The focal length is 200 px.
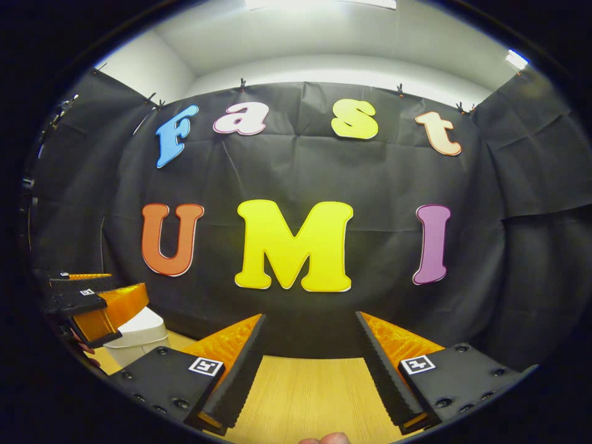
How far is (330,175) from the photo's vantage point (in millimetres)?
597

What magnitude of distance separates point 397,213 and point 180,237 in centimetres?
71.2

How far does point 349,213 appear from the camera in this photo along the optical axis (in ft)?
1.830

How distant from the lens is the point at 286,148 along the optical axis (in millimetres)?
629

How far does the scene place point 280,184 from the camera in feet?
1.944

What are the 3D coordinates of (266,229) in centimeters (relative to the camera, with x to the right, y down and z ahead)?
(-8.5, 2.5, 56.7)

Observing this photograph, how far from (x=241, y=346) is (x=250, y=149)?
661mm

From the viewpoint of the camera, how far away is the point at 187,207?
0.608 metres

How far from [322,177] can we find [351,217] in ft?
0.553

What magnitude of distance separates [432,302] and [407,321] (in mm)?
112

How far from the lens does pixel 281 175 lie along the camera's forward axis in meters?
0.600

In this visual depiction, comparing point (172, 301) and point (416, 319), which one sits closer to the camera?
point (416, 319)

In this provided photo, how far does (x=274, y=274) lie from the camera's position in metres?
0.547

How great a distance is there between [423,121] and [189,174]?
1.003m

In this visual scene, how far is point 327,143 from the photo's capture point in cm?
63.1

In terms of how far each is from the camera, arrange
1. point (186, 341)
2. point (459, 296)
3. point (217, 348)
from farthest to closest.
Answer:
point (186, 341) → point (459, 296) → point (217, 348)

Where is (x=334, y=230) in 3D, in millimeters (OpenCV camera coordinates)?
(109, 29, 550)

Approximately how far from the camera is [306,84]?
2.245 ft

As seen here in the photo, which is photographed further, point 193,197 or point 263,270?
point 193,197

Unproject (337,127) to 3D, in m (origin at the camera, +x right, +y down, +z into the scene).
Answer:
(0.147, -0.399, 0.647)

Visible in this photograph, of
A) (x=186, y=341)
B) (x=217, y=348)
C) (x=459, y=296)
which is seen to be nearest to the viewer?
(x=217, y=348)

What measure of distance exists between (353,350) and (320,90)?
117.7cm

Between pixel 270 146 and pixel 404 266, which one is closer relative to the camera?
pixel 404 266
